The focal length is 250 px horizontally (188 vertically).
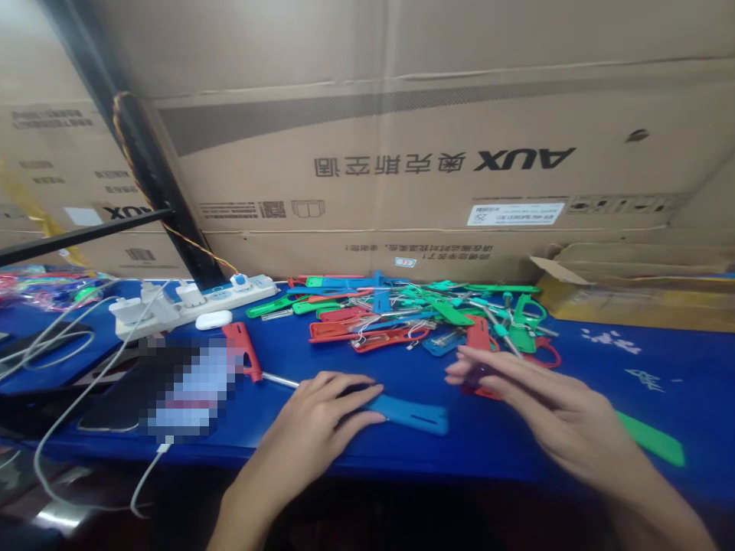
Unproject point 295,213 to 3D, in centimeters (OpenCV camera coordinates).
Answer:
(-13.6, -15.4, 44.8)

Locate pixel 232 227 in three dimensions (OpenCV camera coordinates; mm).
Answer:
(-276, -128, 468)

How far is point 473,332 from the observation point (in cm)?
39.8

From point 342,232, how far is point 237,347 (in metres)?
0.32

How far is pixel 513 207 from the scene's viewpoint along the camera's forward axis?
0.45 metres

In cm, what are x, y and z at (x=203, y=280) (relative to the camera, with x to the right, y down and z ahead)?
(-39.5, 1.5, 54.5)

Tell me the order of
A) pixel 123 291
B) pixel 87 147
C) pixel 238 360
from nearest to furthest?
pixel 238 360 < pixel 87 147 < pixel 123 291

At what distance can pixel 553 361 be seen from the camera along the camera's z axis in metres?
0.38

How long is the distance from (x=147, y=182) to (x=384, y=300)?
1.662 feet

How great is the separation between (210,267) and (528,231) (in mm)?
670

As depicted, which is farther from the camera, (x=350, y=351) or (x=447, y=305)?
(x=447, y=305)

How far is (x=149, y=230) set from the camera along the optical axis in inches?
18.49

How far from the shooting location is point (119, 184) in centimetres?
40.1

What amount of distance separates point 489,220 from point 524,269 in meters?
0.17

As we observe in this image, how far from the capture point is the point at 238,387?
0.31m

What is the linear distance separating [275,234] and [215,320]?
24.3 cm

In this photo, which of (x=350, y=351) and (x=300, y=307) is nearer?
(x=350, y=351)

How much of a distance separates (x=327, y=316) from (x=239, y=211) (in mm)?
311

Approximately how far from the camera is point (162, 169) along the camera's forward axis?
1.271ft

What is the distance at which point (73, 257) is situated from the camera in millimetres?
516

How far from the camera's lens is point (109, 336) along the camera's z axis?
0.39m

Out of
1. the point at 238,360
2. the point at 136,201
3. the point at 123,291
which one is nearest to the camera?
the point at 238,360

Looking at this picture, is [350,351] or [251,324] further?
[251,324]
